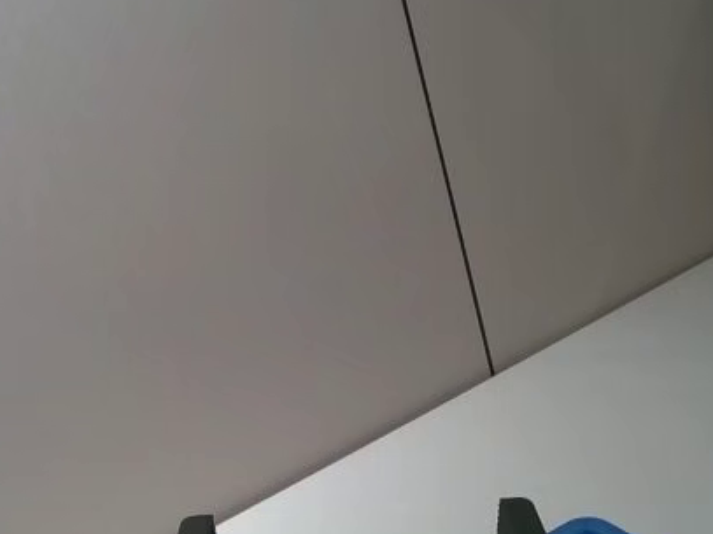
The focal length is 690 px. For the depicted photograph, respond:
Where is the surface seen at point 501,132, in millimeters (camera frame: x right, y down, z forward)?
(128, -119, 627)

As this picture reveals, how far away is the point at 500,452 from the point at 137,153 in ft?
1.13

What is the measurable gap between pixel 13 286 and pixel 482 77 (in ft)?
1.36

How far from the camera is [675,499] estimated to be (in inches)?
17.00

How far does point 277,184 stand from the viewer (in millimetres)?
529

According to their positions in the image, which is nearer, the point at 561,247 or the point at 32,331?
the point at 32,331

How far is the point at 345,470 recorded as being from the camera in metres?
0.55

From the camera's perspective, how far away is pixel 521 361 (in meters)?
0.66

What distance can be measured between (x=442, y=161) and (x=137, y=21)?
0.27 metres

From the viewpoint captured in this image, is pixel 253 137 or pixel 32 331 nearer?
pixel 32 331

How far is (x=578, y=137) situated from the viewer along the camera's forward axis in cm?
67.0

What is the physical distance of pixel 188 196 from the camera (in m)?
0.50

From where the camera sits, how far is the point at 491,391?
618mm

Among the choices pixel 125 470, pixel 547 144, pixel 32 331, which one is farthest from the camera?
pixel 547 144

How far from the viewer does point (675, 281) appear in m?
0.75

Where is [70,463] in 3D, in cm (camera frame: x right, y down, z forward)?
(-20.2, 13.9, 47.2)

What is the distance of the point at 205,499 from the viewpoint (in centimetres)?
52.4

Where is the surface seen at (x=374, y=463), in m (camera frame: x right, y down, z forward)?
(0.014, 0.159, 0.553)

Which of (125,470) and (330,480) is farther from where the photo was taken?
(330,480)

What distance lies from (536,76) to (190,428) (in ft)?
1.41

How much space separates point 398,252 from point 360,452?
6.71 inches

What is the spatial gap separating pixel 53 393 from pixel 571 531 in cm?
34.2

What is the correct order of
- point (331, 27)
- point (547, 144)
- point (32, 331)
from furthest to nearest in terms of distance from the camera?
point (547, 144), point (331, 27), point (32, 331)
